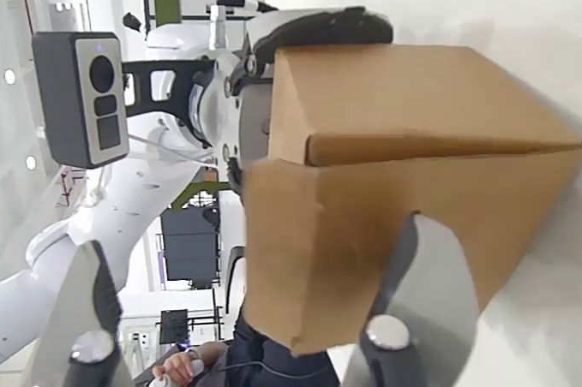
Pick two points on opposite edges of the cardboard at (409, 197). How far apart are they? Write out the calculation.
Actual size ≈ 10.0 cm
Edges: (243, 199), (557, 197)
Size in pixels = √((557 - 243)² + (199 - 197)²) = 314 px
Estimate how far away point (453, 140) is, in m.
0.111
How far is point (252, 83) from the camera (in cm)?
20.5
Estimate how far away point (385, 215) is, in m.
0.117
